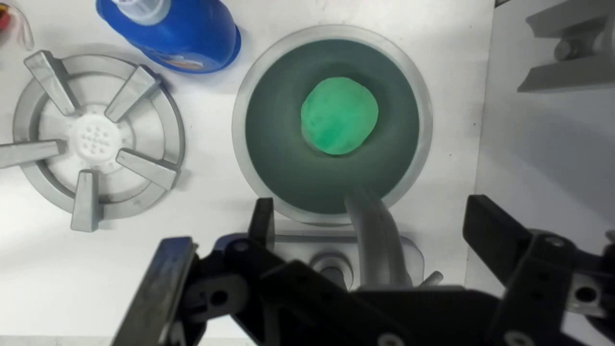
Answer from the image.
A vertical partition drawn in the image halfway between the green round toy and the blue bottle at (182, 31) splits the picture in two. Which part holds the green round toy: right or left?
(a) right
(b) left
a
If the gripper were lined up over the green round toy but meant to reach the blue bottle at (182, 31), which way should it shift in the image, left or right?
(a) left
(b) right
a
If the green round toy and the blue bottle at (182, 31) were towed in a line straight toward the camera, would the green round toy be in front?
(a) yes
(b) no
b
Of the statements the blue bottle at (182, 31) is nearer or the green round toy is nearer, regarding closeness to the lens, which one is an error?
(a) the blue bottle is nearer
(b) the green round toy is nearer
b
Rejecting the object shown higher in the frame, which of the blue bottle at (182, 31) or the green round toy would be chosen?
(a) the blue bottle
(b) the green round toy
b
If you index the photo as a matrix with rows counted from the top, does the green round toy sit in a later row than the blue bottle at (182, 31)?
(a) yes
(b) no
a
